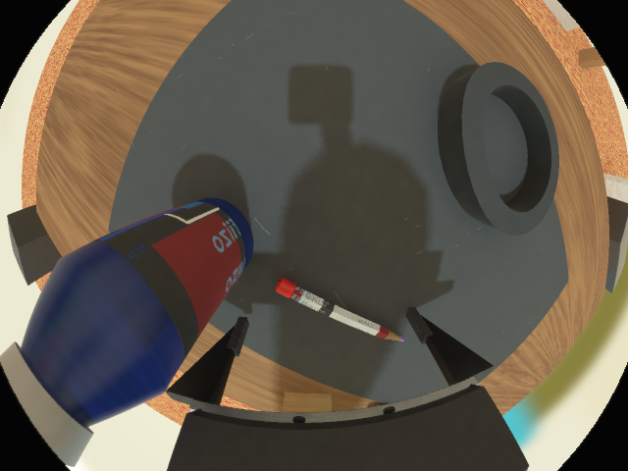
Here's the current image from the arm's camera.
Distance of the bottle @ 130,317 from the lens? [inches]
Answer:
1.2
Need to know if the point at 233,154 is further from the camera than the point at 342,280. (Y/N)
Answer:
N.
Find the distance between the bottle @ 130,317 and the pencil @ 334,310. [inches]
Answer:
4.2
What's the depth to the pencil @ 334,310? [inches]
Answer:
4.8
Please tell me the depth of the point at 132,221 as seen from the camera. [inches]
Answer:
4.6
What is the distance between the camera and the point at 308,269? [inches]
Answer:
4.8
